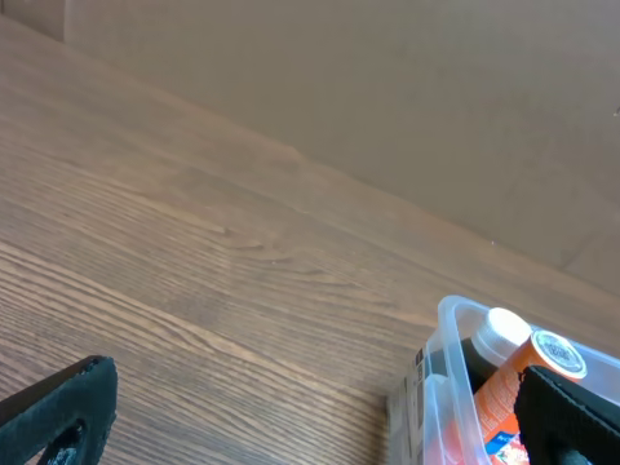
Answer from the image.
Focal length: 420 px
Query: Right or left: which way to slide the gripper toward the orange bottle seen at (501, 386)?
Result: Right
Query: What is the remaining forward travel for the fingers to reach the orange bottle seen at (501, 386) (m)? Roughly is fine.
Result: 0.09 metres
